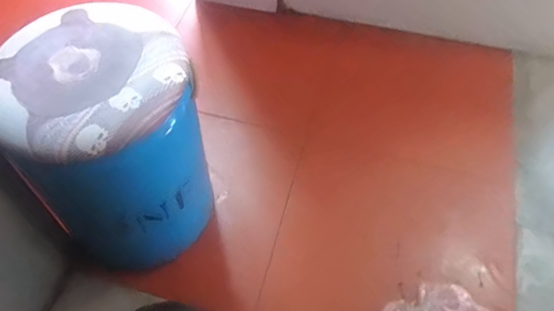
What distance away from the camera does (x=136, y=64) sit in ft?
2.047

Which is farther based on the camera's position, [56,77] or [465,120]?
[465,120]

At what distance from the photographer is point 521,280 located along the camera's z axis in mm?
878

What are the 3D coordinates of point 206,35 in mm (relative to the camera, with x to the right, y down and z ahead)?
(-191, -325, 1192)

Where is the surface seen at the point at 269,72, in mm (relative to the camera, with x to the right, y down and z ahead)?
(-21, -210, 1131)

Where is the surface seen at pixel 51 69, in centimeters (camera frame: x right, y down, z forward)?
(-32.0, -12.3, 60.6)

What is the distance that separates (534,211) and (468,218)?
0.430 feet

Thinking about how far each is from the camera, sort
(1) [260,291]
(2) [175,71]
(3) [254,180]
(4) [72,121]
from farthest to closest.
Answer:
(3) [254,180] → (1) [260,291] → (2) [175,71] → (4) [72,121]

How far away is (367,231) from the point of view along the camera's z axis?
926mm

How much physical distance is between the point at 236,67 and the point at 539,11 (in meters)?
0.730

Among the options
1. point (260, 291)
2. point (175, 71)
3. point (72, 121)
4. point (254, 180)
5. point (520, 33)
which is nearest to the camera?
point (72, 121)

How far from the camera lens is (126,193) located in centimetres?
71.4

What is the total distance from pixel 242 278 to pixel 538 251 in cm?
56.3

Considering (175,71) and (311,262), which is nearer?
(175,71)

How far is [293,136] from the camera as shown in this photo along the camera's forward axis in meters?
1.021

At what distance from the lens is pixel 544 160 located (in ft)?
3.368

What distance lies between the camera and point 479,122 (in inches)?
42.25

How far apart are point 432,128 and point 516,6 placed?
39.0 cm

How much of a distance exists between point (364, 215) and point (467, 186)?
0.743 ft

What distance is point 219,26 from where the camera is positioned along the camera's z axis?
1222 millimetres

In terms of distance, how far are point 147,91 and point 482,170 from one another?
2.433 ft

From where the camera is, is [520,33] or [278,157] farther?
[520,33]

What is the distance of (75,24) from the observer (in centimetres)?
66.3
